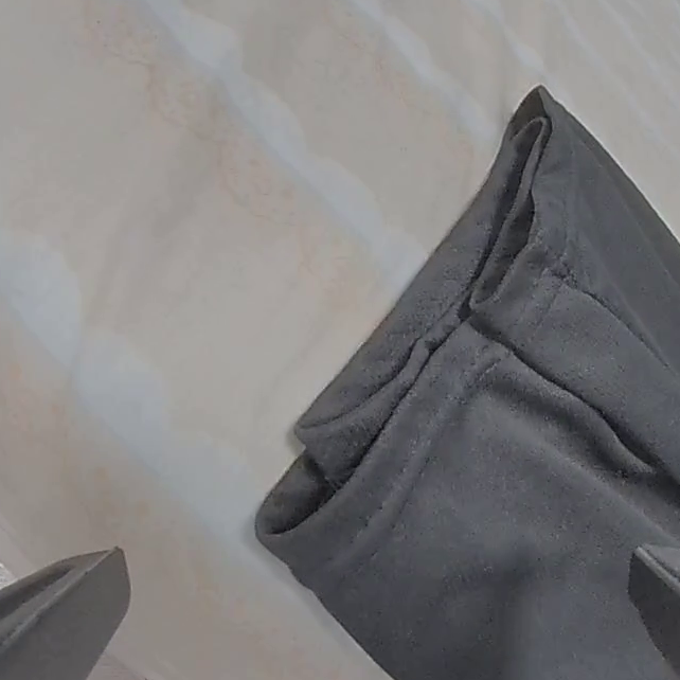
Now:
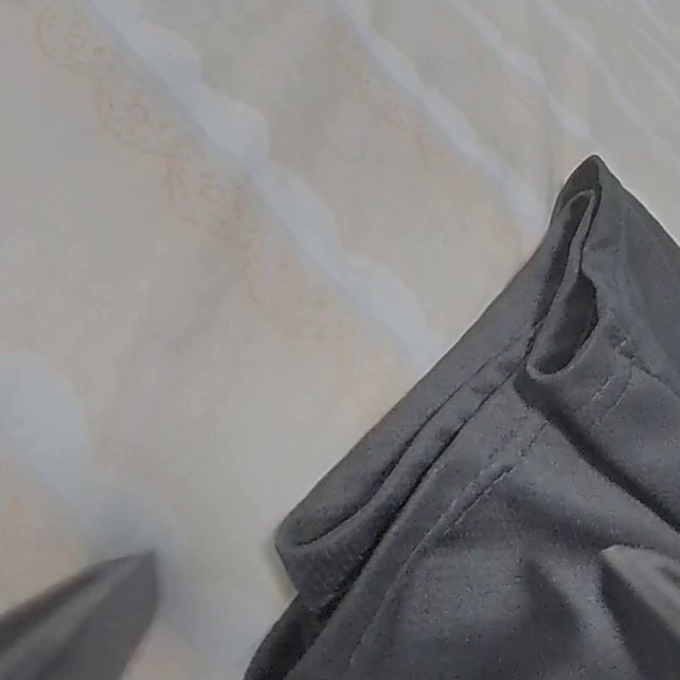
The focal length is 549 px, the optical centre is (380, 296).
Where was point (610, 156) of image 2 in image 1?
[560, 87]
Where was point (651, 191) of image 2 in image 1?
[601, 121]
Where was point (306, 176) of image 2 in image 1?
[276, 87]
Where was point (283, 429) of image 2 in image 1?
[255, 301]
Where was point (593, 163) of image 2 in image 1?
[539, 93]
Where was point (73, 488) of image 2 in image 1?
[68, 351]
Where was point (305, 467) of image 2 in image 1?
[275, 334]
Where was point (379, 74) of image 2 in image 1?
[344, 1]
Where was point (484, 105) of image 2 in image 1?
[443, 33]
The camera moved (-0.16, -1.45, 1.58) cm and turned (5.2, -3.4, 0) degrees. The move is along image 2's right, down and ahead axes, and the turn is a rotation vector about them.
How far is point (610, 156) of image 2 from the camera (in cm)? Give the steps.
In image 1: (560, 87)
Lens distortion: too large to triangulate
Depth by eye ≈ 23.5 cm
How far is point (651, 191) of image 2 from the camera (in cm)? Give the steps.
In image 1: (601, 121)
Lens distortion: too large to triangulate
Depth by eye ≈ 24.0 cm
